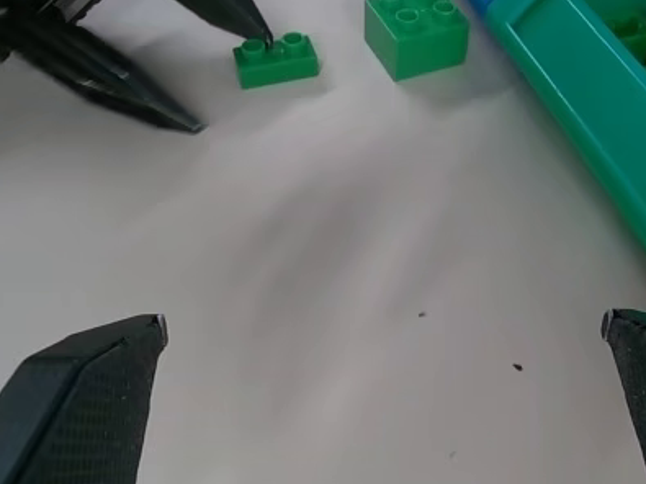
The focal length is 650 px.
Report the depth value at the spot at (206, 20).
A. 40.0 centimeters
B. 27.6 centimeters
B.
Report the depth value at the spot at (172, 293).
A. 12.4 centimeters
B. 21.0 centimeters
B.
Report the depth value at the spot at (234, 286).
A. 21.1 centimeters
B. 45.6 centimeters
A.
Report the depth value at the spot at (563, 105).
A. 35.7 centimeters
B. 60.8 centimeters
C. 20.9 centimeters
C.
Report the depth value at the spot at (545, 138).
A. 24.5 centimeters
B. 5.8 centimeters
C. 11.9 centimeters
A.
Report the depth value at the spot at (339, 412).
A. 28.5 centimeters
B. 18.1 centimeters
B.
